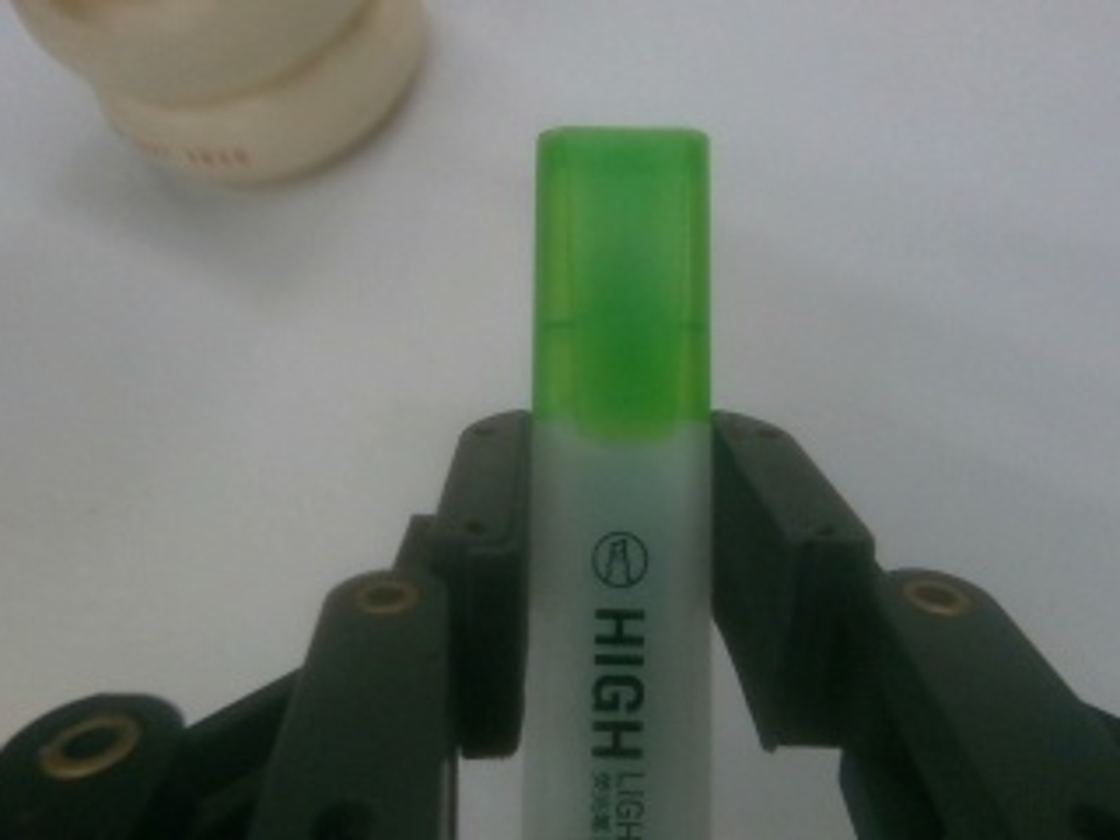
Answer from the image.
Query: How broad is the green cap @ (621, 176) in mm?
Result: 18
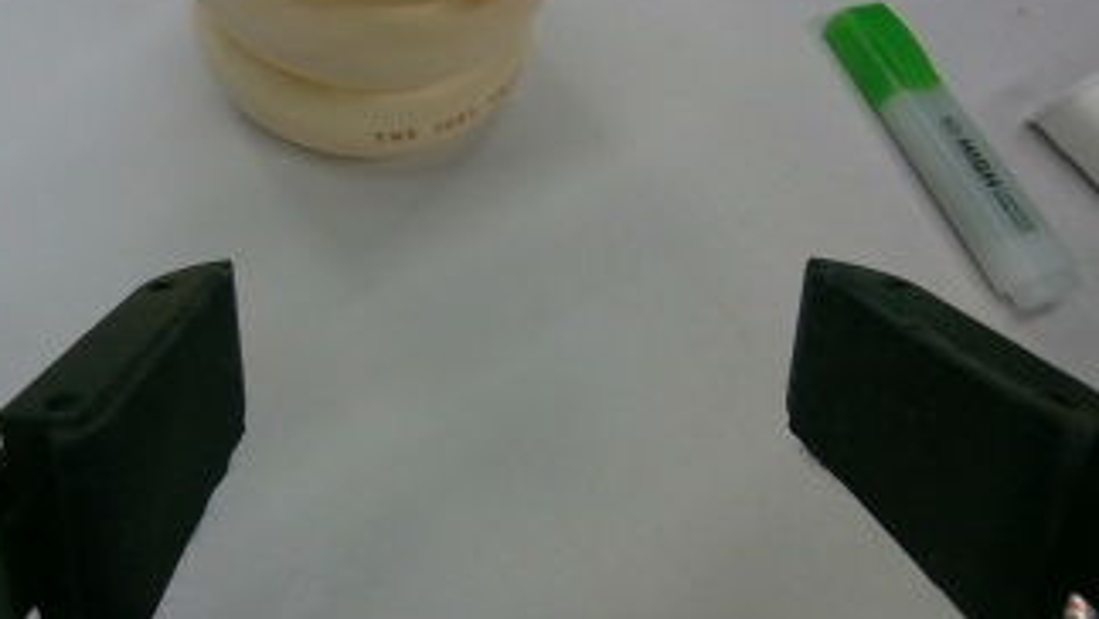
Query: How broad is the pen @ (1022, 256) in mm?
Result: 24
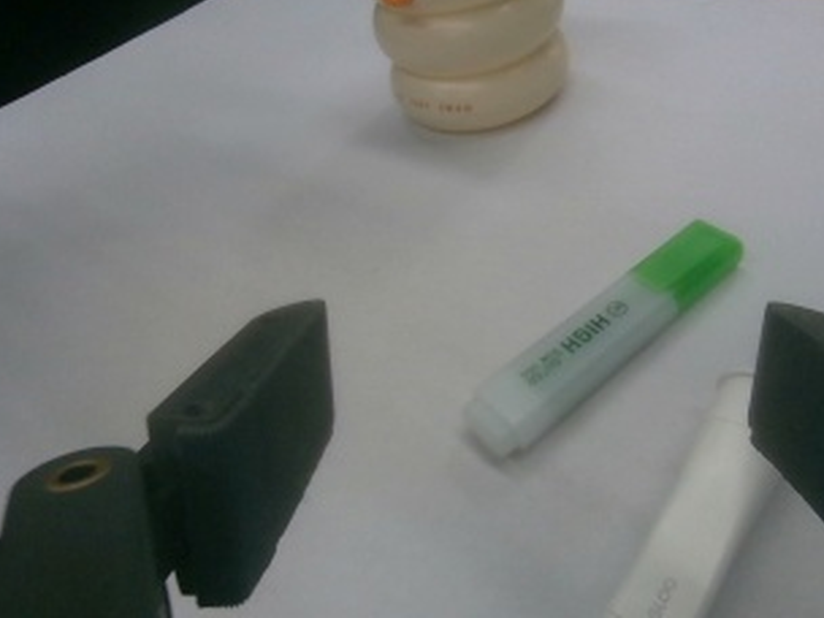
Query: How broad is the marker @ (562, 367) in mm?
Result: 23
